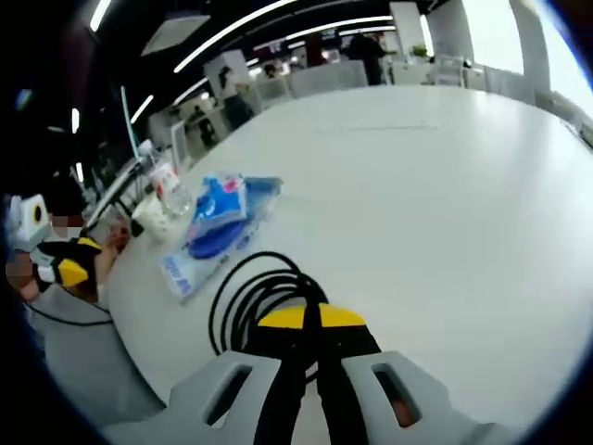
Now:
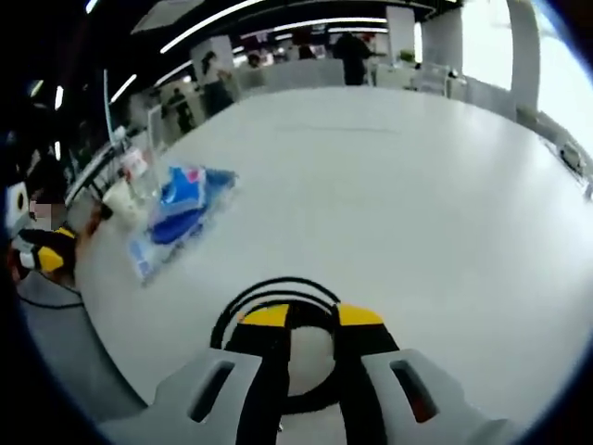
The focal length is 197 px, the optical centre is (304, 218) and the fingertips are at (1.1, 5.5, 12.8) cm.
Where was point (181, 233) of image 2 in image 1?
[224, 246]
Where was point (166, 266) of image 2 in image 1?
[209, 282]
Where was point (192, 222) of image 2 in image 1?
[236, 235]
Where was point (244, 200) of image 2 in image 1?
[288, 209]
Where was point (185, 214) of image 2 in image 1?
[227, 226]
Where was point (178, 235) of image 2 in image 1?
[221, 249]
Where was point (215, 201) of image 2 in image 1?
[260, 211]
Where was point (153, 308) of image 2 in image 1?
[193, 326]
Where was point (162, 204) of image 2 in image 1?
[202, 217]
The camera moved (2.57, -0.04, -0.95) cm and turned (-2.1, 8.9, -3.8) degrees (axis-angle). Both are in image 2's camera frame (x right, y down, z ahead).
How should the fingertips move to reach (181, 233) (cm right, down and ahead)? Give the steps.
In image 1: (224, 246)
Lens distortion: too large to triangulate
Estimated depth: about 22.8 cm
Right of the camera: about -16.7 cm
Down from the camera: about 2.0 cm
Offset = (right, down, depth) - fingertips = (-16.7, 2.0, 22.8) - (1.1, 5.5, 12.8) = (-17.8, -3.5, 10.0) cm
Between the fingers? no
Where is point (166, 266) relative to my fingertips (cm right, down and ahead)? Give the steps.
In image 1: (209, 282)
Lens distortion: too large to triangulate
Estimated depth: about 20.6 cm
Right of the camera: about -18.1 cm
Down from the camera: about 6.4 cm
Offset = (right, down, depth) - fingertips = (-18.1, 6.4, 20.6) - (1.1, 5.5, 12.8) = (-19.2, 0.9, 7.8) cm
Between the fingers? no
